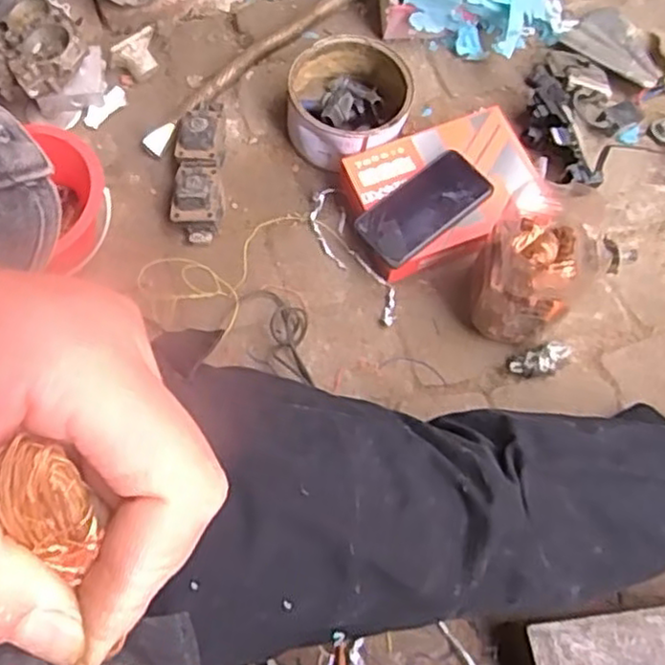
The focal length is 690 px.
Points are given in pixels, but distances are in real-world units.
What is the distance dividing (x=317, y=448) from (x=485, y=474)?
129 millimetres

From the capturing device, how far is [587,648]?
2.199ft

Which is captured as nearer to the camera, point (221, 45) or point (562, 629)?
point (562, 629)

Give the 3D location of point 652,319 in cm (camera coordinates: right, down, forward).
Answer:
(35.5, -2.4, 83.3)

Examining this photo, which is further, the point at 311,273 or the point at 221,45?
the point at 221,45

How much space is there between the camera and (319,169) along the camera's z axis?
0.867 m

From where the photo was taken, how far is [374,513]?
507 millimetres

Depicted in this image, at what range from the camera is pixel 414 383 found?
2.602 ft

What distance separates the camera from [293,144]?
2.832ft

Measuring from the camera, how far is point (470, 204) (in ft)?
2.595

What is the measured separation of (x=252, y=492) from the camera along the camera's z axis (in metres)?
0.464

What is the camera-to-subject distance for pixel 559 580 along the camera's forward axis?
1.969 ft

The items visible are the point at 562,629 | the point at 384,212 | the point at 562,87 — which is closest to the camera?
the point at 562,629

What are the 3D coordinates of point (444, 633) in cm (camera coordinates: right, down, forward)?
(9.7, 26.8, 71.6)

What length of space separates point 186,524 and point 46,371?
0.042 meters

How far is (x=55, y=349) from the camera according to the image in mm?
141

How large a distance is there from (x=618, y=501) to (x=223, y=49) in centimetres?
71.3

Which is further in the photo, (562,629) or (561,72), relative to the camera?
(561,72)

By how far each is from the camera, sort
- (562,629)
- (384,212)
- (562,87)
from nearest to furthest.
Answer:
(562,629)
(384,212)
(562,87)

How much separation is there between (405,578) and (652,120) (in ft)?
2.297

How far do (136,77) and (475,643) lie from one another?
760 millimetres

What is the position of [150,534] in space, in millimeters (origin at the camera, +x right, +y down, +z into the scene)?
(-37, 39, 145)

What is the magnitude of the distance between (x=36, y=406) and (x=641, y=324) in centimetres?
80.0
